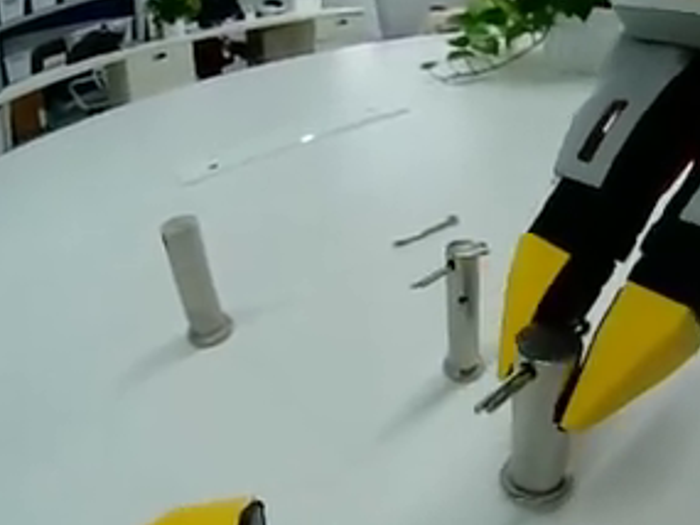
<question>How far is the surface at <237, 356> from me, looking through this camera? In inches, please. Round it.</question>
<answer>10 in</answer>
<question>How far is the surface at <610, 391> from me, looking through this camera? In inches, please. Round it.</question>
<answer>5 in</answer>
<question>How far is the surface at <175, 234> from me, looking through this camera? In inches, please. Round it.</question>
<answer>9 in</answer>
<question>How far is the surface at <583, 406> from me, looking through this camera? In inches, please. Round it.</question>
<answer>5 in</answer>
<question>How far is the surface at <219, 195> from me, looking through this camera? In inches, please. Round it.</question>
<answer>18 in</answer>
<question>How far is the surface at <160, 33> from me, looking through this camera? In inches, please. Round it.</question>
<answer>117 in</answer>
